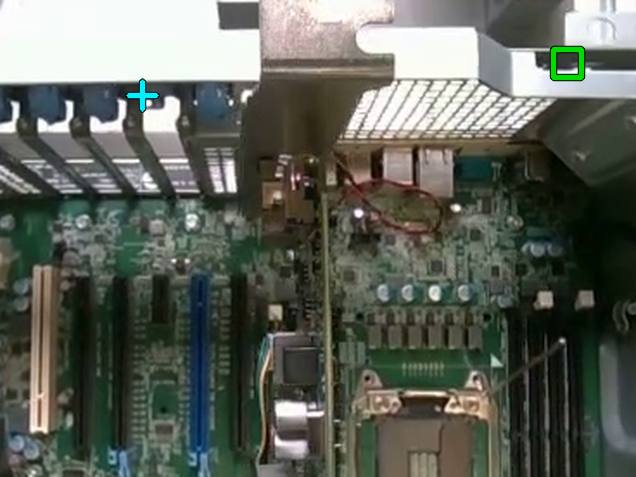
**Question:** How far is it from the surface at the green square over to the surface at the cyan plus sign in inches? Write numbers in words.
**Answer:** six inches

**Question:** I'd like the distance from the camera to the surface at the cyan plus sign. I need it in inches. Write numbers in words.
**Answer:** ten inches

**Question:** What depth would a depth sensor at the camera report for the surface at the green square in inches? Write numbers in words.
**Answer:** ten inches

